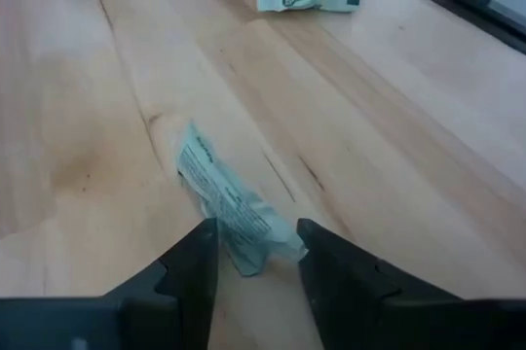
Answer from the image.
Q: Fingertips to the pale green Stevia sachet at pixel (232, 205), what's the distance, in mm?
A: 16 millimeters
